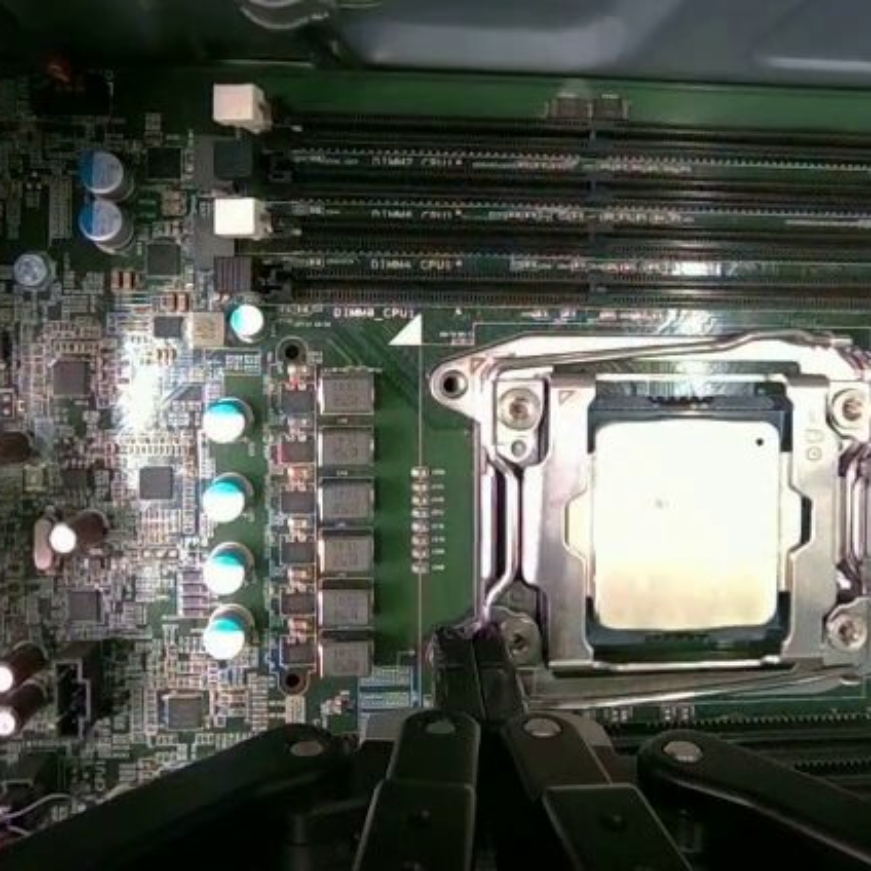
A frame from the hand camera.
Is it true or false that the cpu lies on the side of the metal-framed socket opposite the left? Answer: true
Turning the image 90 degrees clockwise, in which half would the cpu land, top or bottom? Answer: bottom
